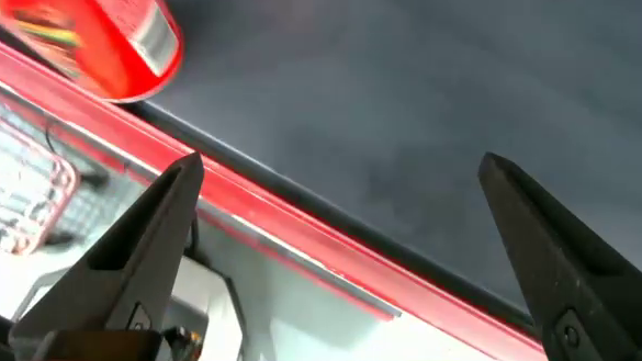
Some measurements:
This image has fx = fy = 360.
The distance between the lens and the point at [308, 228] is 7.9 inches.
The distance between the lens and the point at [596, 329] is 2.8 inches.
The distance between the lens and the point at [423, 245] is 7.8 inches.
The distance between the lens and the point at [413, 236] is 7.8 inches.
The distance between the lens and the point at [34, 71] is 7.9 inches.
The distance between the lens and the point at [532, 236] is 3.7 inches.
